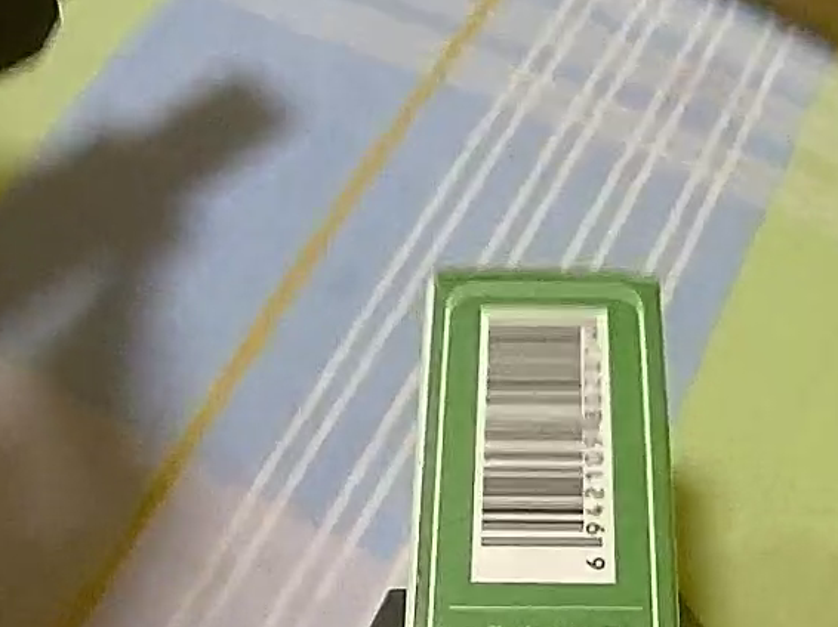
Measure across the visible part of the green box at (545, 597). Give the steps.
Real size ≈ 2.6 cm
Endpoints: (410, 597), (677, 597)
Size in pixels = 677 − 410 = 267 px
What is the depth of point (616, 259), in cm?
21.0
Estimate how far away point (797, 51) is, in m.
0.24
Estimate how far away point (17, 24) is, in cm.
15.8
